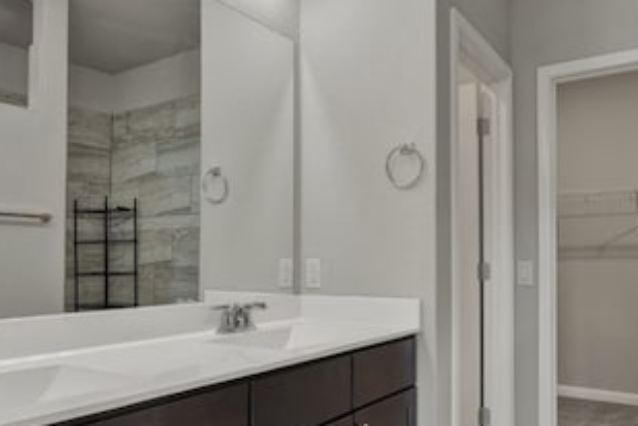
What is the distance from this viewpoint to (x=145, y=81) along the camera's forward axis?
1.85 meters

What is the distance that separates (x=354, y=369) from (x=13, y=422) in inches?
41.0

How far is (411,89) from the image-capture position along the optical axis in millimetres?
2149

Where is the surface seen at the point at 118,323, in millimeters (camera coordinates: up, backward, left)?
(-328, -1698, 584)

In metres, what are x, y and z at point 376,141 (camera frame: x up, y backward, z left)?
(0.26, -2.23, -0.22)

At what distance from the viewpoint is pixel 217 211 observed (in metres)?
2.09

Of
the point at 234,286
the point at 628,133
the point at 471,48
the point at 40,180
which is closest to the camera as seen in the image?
the point at 40,180

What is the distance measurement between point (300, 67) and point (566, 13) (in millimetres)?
1377

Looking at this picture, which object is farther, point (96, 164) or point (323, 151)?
point (323, 151)

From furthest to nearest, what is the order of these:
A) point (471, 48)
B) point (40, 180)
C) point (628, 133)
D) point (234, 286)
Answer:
point (628, 133) > point (471, 48) > point (234, 286) > point (40, 180)

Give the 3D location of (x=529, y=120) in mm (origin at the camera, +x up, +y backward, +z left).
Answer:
(446, -2877, -1045)

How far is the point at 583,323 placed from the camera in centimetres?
442

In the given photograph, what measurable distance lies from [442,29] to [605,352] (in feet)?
10.7

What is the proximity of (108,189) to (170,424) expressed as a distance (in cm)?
81

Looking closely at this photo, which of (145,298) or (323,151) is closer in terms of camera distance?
(145,298)

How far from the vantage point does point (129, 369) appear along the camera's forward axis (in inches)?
56.1

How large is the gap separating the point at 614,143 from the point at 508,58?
1962 millimetres

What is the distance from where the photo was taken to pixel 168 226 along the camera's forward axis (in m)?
1.88

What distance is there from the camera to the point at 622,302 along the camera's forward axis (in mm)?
4274

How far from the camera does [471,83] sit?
3004 millimetres

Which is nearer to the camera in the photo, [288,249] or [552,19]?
[288,249]

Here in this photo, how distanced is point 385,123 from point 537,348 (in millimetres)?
1401

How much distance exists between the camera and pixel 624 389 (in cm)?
421
